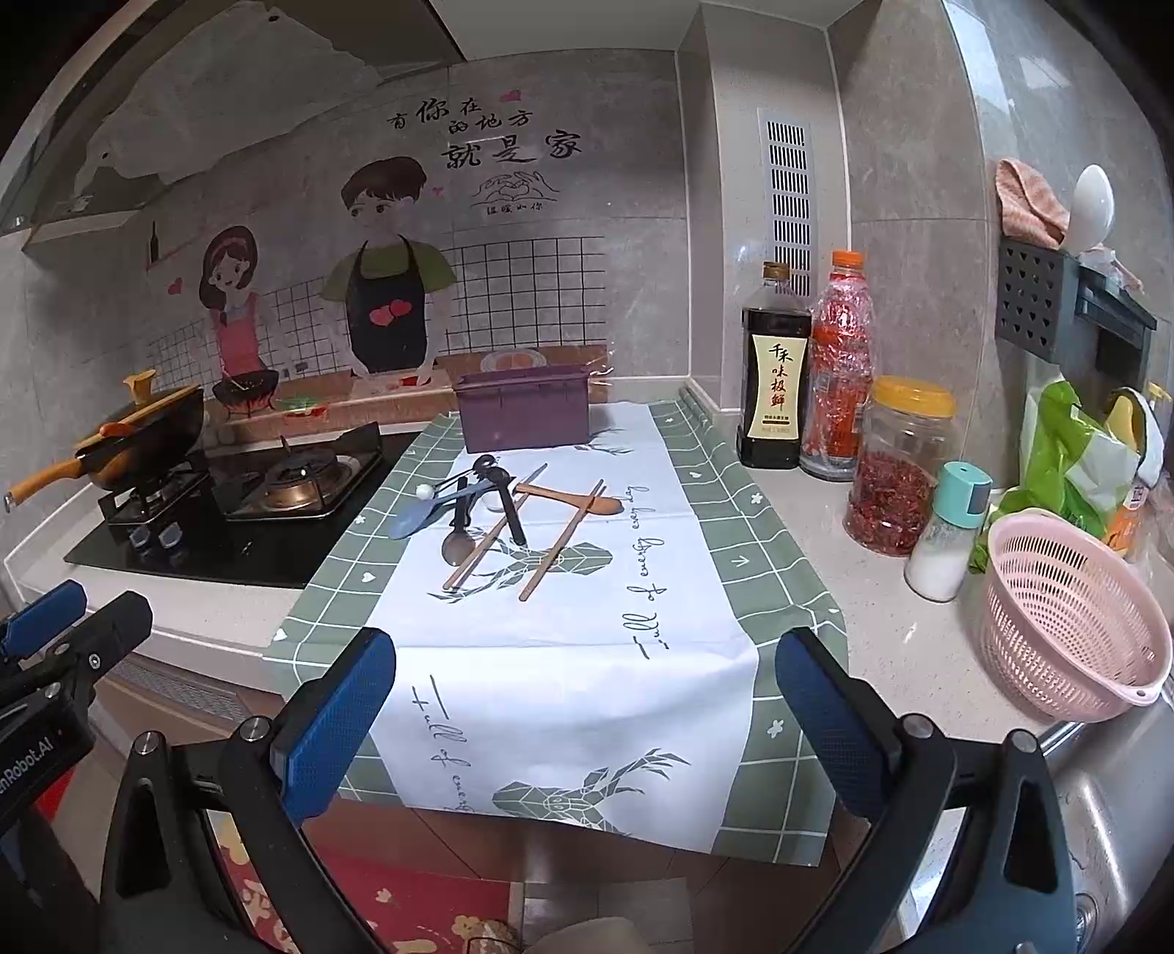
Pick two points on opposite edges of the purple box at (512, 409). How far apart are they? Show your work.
True span ≈ 18.6 cm
Edges: (459, 414), (589, 402)
Apparent span = √((589 - 459)² + (414 - 402)²) = 131 px
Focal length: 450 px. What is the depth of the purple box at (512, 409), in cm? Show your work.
Distance = focal length · true span / apparent span = 450 · 18.6 / 131 = 63.9 cm
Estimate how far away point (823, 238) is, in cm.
48.5
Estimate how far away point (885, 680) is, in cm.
25.9
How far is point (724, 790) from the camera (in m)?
0.25
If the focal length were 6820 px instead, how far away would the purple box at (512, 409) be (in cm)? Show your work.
Distance = focal length · true span / apparent span = 6820 · 18.6 / 131 = 968.3 cm
